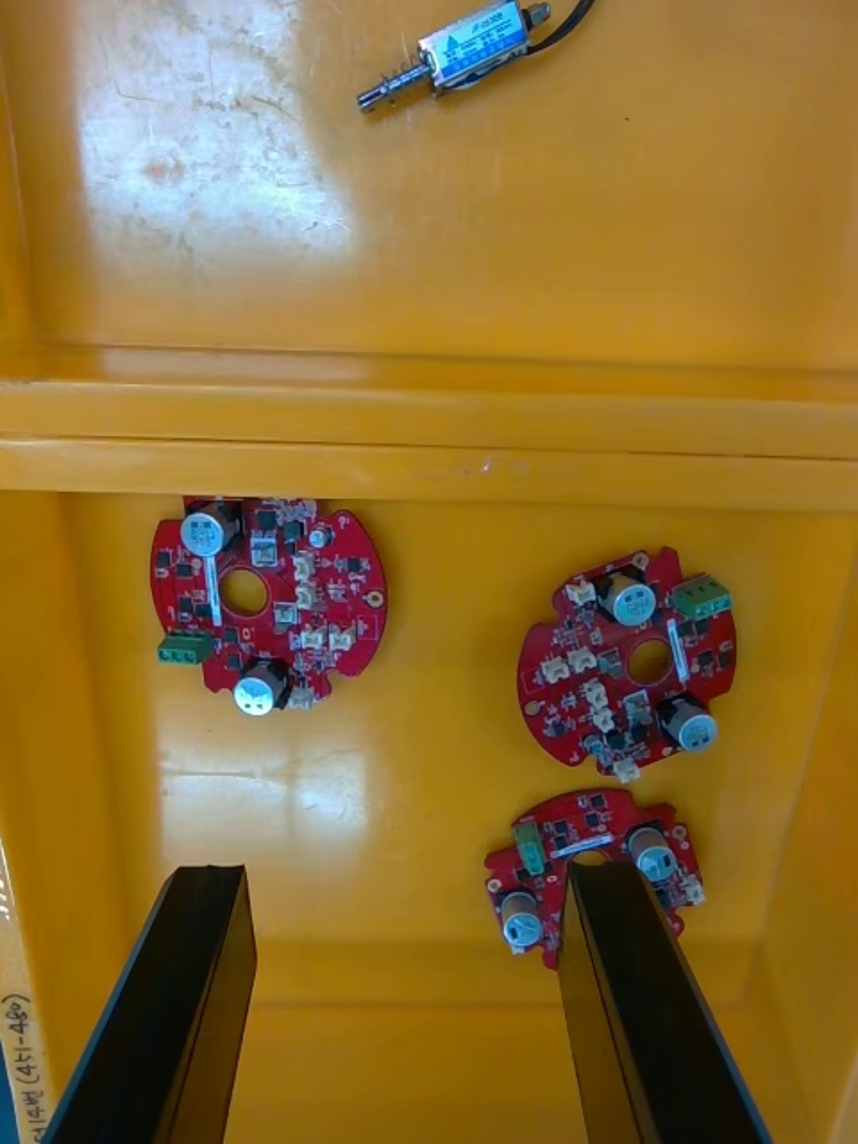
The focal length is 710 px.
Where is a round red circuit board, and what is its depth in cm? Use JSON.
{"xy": [322, 594], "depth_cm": 25.6}
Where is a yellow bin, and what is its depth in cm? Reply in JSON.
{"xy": [639, 276], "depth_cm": 23.6}
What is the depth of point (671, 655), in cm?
27.7
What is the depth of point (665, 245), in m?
0.23
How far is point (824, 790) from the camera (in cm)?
28.7
